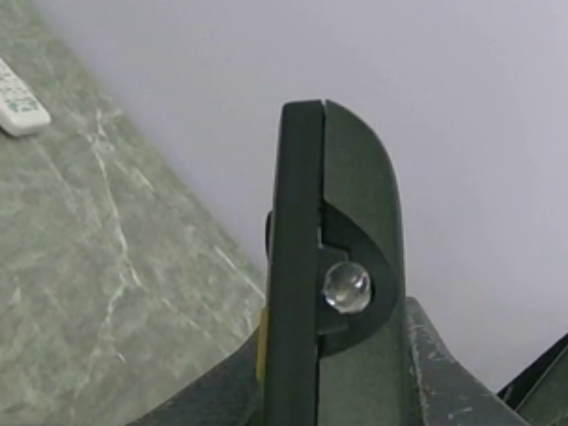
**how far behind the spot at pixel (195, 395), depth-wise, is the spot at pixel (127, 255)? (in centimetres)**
55.2 cm

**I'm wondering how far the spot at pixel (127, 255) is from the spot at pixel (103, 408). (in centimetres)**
16.5 cm

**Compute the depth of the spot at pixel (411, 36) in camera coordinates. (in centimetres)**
73.9 cm

